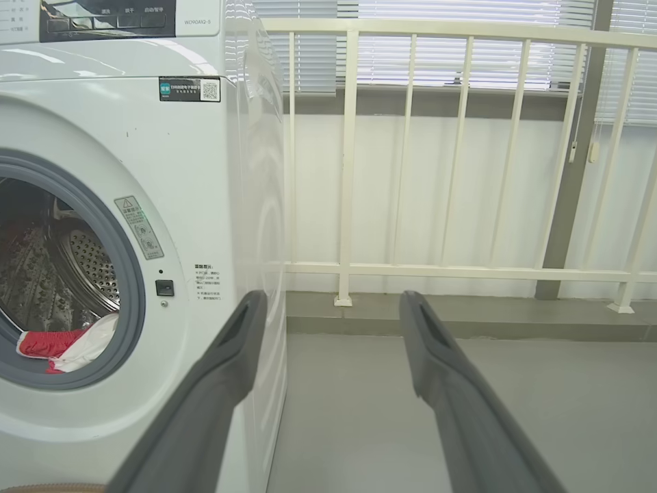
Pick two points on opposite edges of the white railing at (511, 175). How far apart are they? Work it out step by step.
Physical span ≈ 92.5 cm
Edge pixels: (509, 279), (515, 25)
Span in pixels = √((515 - 509)² + (279 - 25)²) = 254 px
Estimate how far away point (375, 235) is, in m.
1.489
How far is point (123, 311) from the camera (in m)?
0.453
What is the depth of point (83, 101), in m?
0.367
